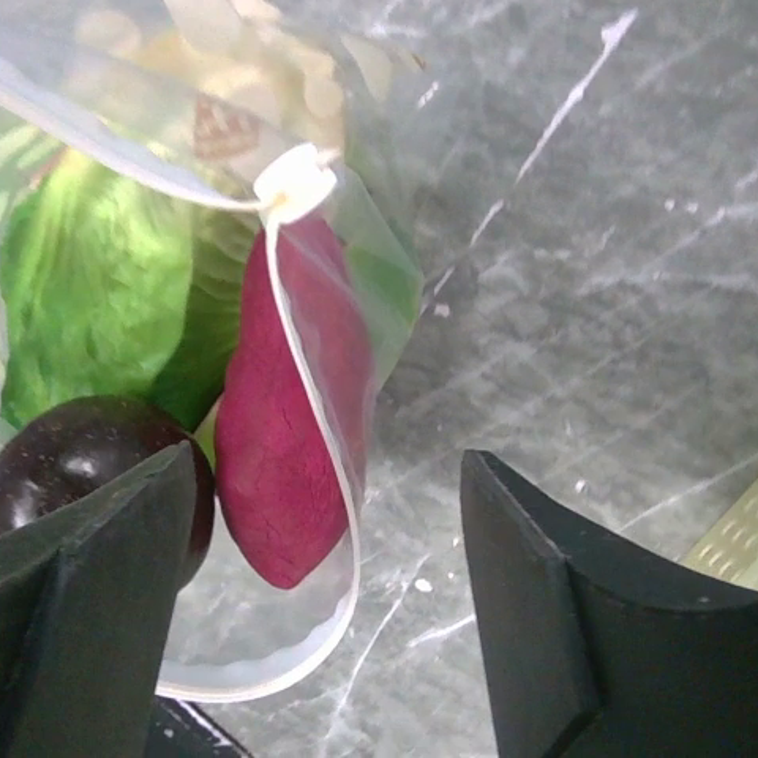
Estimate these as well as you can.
[request] Compute the lateral displacement of the bag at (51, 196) from the center of the fingertips. Use inches.
[reply] 3.8 in to the left
[request] Measured only along the gripper's pointing direction, how far away from the fingertips is the bag in inches?
[reply] 4.4 in
